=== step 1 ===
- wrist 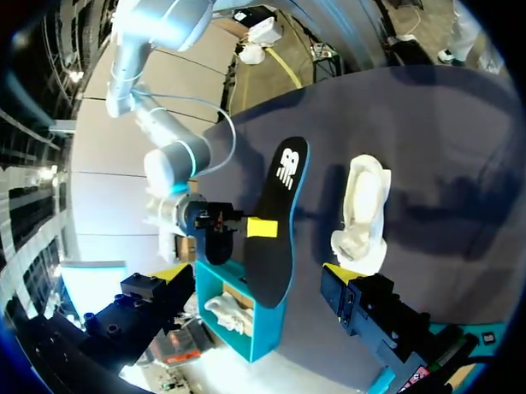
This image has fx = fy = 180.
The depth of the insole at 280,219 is 237 millimetres.
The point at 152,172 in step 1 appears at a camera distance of 370 millimetres.
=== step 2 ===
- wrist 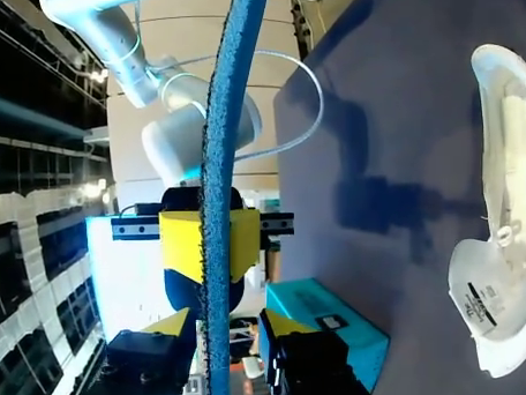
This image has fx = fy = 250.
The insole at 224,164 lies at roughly 58 millimetres from the camera.
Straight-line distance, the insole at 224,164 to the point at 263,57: 2404 millimetres.
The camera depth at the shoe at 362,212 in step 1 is 319 millimetres.
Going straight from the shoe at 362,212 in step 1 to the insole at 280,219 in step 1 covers 193 millimetres.
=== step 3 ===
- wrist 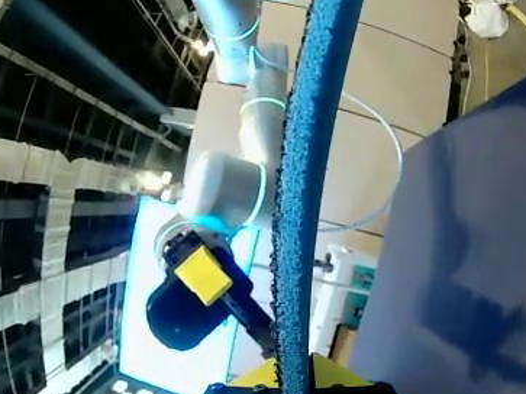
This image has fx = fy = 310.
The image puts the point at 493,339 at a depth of 298 millimetres.
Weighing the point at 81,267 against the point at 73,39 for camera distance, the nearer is the point at 73,39.
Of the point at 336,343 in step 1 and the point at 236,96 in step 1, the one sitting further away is the point at 236,96 in step 1.
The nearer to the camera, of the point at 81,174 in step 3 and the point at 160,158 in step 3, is the point at 81,174 in step 3.
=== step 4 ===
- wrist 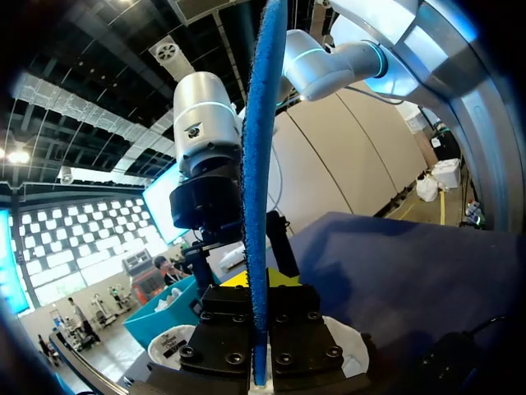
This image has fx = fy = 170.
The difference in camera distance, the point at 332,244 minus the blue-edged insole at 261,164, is 497 millimetres.
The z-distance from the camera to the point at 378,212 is 2031 millimetres.
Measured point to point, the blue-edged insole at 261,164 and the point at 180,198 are 107 millimetres apart.
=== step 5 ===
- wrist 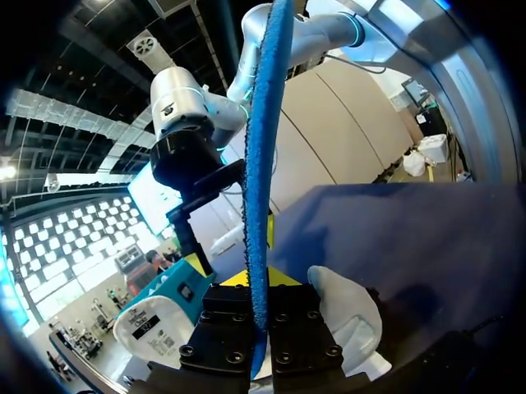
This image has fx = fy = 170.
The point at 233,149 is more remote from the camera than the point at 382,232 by 1979 millimetres.
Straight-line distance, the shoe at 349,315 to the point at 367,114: 2709 millimetres.
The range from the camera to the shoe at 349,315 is 85 millimetres.
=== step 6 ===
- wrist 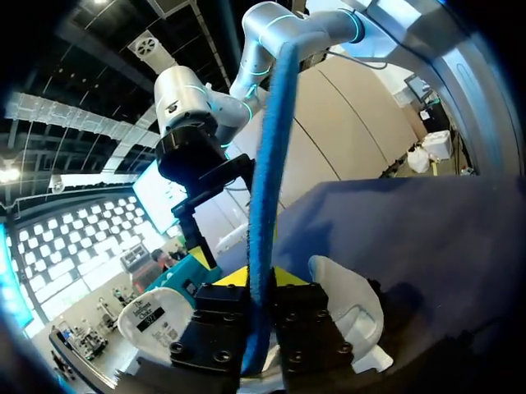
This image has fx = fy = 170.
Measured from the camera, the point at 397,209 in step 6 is 254 millimetres away.
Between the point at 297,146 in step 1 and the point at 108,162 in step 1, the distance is 2075 millimetres.
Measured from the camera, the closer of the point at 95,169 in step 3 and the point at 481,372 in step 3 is the point at 481,372 in step 3.
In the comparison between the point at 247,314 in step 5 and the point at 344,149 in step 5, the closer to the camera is the point at 247,314 in step 5.
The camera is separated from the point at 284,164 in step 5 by 2159 millimetres.
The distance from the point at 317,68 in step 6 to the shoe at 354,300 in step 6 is 2730 millimetres.
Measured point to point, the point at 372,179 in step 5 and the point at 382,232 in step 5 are 2323 millimetres apart.
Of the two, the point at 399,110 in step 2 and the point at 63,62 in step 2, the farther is the point at 63,62 in step 2.
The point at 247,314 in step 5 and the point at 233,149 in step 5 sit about 2311 millimetres from each other.
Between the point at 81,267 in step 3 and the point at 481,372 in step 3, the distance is 6499 millimetres.
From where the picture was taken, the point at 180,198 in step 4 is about 134 millimetres away.
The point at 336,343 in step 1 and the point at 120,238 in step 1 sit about 2336 millimetres from each other.
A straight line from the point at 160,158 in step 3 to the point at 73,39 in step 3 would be 3670 millimetres long.
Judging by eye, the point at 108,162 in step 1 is 1387 millimetres from the camera.
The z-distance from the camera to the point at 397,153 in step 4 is 1909 millimetres.
